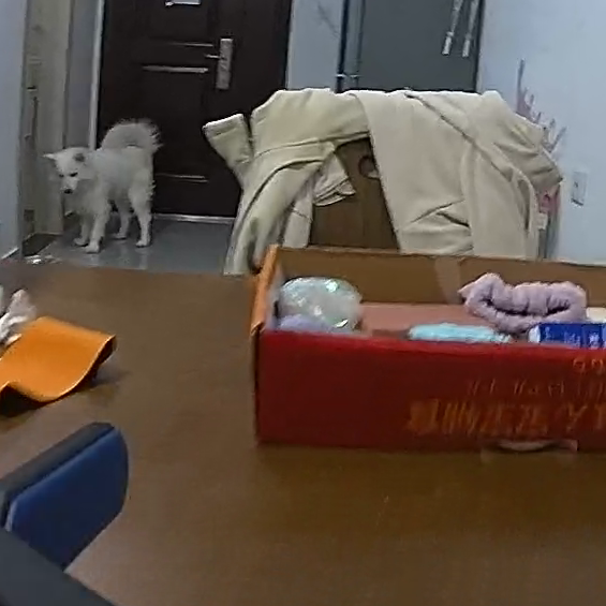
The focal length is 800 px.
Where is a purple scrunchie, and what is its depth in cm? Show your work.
Pixel: (518, 297)
Endpoints: (460, 298), (586, 313)
Apparent span = sqrt((586 - 460)**2 + (313 - 298)**2) = 127 px
True span ~ 10.1 cm
Depth = focal length * true span / apparent span = 800 * 10.1 / 127 = 63.6 cm
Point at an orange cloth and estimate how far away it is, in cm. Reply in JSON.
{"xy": [19, 364], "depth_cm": 48.6}
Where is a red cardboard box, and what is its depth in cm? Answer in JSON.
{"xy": [496, 393], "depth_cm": 44.4}
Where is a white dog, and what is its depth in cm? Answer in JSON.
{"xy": [103, 178], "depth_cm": 372.8}
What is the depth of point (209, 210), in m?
4.852
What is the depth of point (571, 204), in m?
2.165
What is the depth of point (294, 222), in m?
1.278
